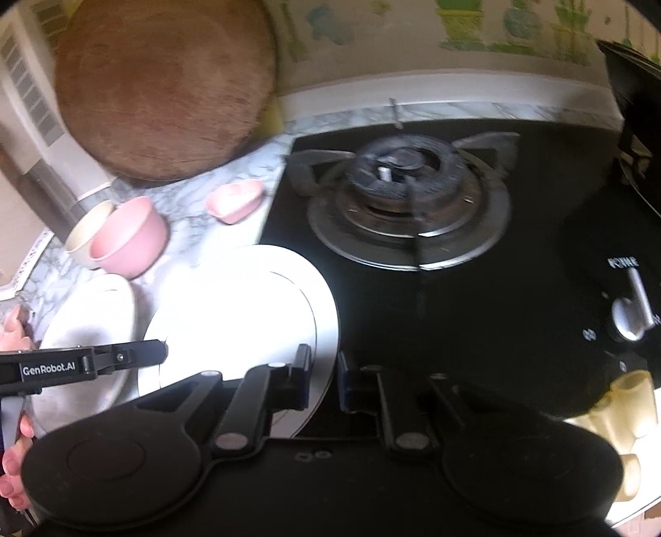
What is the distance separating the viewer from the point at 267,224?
0.324 m

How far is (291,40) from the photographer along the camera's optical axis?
1.261 ft

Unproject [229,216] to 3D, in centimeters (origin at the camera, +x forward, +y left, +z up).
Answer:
(33.6, 10.9, 7.3)

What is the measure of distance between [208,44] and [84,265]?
369mm

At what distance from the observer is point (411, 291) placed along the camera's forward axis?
0.228m

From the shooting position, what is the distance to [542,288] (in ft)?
0.640

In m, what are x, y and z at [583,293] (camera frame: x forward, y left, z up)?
(0.180, -0.205, -0.010)

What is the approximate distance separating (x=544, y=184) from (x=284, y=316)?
0.304 metres

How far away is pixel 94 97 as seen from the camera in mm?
310

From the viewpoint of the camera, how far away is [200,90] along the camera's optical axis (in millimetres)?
344

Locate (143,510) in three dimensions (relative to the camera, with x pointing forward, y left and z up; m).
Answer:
(0.032, 0.029, -0.036)

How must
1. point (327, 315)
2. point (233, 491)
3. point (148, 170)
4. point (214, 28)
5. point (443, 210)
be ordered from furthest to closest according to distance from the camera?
point (148, 170), point (214, 28), point (443, 210), point (327, 315), point (233, 491)

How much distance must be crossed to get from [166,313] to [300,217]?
0.554ft

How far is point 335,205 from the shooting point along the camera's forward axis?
0.298m

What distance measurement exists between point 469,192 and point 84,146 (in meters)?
0.590

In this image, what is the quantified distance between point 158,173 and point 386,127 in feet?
1.254

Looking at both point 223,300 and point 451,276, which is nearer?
point 223,300

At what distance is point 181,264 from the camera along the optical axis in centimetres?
33.0

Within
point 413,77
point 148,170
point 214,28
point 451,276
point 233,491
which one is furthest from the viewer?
point 148,170

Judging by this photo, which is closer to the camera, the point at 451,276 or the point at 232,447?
the point at 232,447

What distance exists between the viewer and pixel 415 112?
1.396 ft

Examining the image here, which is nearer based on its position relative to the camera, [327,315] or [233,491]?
[233,491]

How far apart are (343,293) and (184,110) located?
0.362 meters
